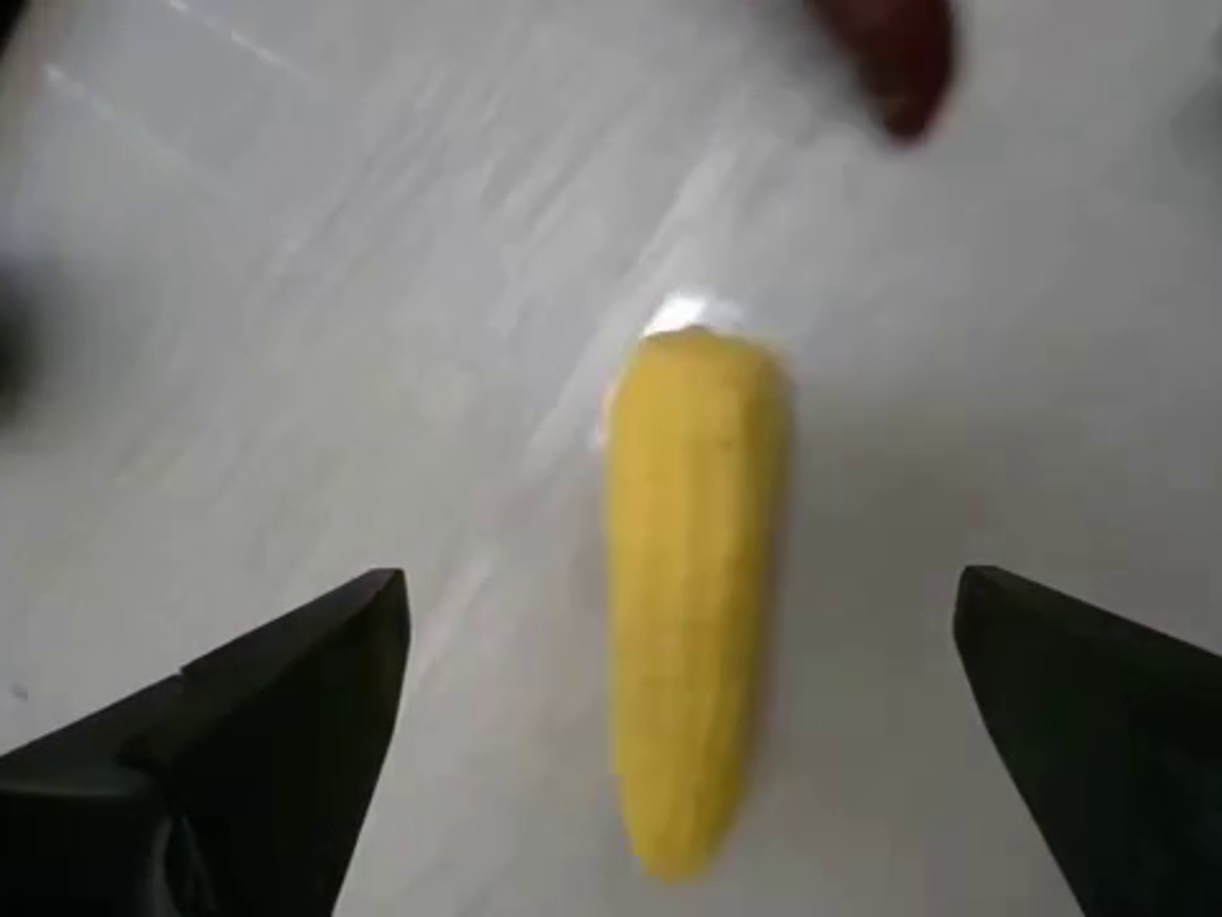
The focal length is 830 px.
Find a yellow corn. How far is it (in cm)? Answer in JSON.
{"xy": [691, 592], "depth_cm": 17.7}
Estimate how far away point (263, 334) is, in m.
0.229
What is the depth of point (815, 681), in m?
0.204
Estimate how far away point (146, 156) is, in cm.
23.3
